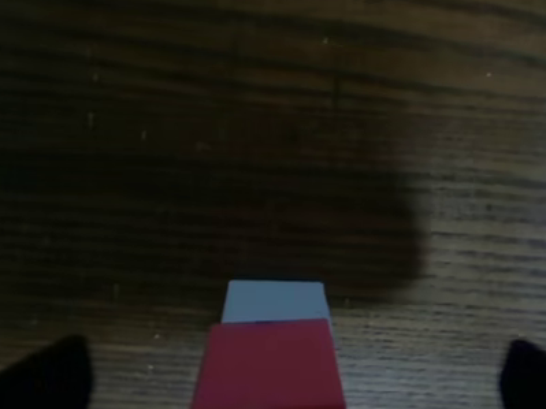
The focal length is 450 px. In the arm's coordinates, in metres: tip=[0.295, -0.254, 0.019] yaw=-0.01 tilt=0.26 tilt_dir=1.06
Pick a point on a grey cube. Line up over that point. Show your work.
Grey cube: pixel (275, 301)
Going straight down, the gripper lands at: (291, 366)
Error right in the picture ~ -0.003 m
Error up in the picture ~ 0.006 m
Picture right, in the arm's axes = (cos(yaw), sin(yaw)) = (cos(-0.01), sin(-0.01)) = (1.000, -0.010)
Picture up, in the arm's axes = (-sin(yaw), cos(yaw)) = (0.010, 1.000)
Move = error right * picture right + error up * picture up = -0.003 * (1.000, -0.010) + 0.006 * (0.010, 1.000) = (-0.003, 0.006) m
Goal = tip + move = (0.295, -0.254) + (-0.003, 0.006) = (0.292, -0.248) m
Length of the move = sqrt((-0.003)**2 + 0.006**2) = 0.007 m
Lined up to begin with (within 0.02 m)? 0.007 < 0.02, so yes
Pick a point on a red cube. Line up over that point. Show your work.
Red cube: pixel (267, 390)
Going straight down, the gripper lands at: (291, 366)
Error right in the picture ~ -0.006 m
Error up in the picture ~ 0.007 m (as if seen from straight overhead; perspective puts the point's pixel below the landing spot)
Picture right, in the arm's axes = (cos(yaw), sin(yaw)) = (cos(-0.01), sin(-0.01)) = (1.000, -0.010)
Picture up, in the arm's axes = (-sin(yaw), cos(yaw)) = (0.010, 1.000)
Move = error right * picture right + error up * picture up = -0.006 * (1.000, -0.010) + 0.007 * (0.010, 1.000) = (-0.006, 0.007) m
Goal = tip + move = (0.295, -0.254) + (-0.006, 0.007) = (0.289, -0.247) m
Length of the move = sqrt((-0.006)**2 + 0.007**2) = 0.009 m
Lined up to begin with (within 0.02 m)? 0.009 < 0.02, so yes
